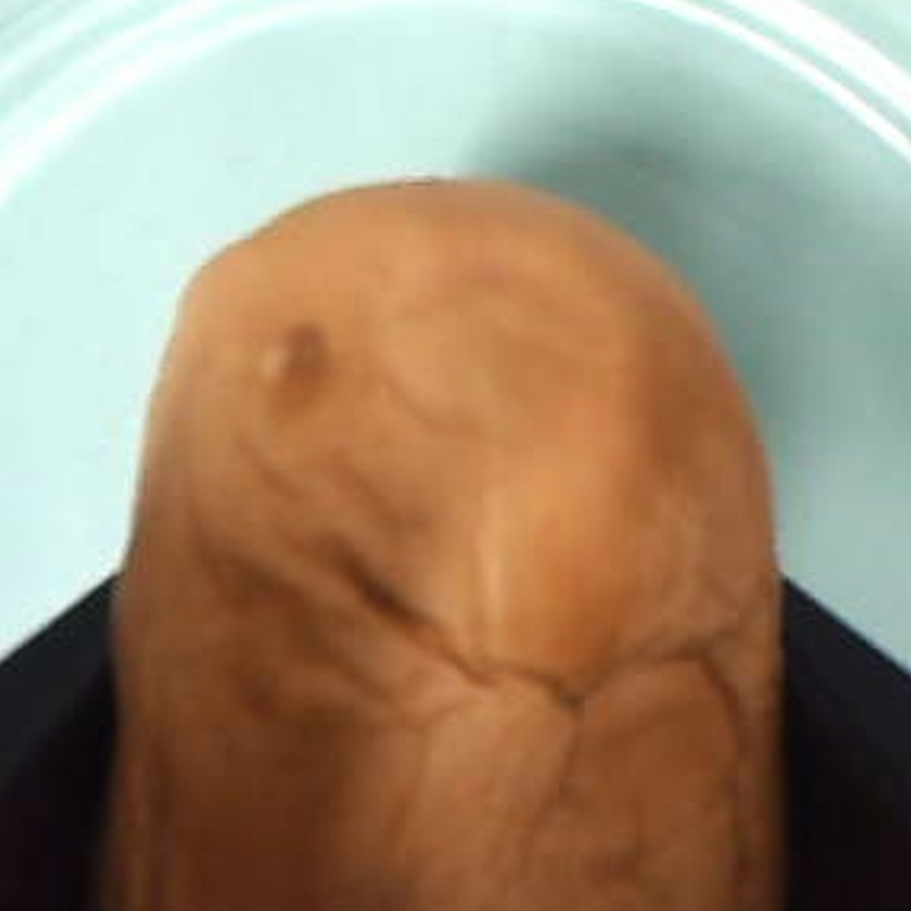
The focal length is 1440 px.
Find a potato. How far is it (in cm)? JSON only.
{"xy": [452, 698], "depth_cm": 9.1}
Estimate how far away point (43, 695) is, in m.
0.098
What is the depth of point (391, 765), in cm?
9.1
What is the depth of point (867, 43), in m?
0.147
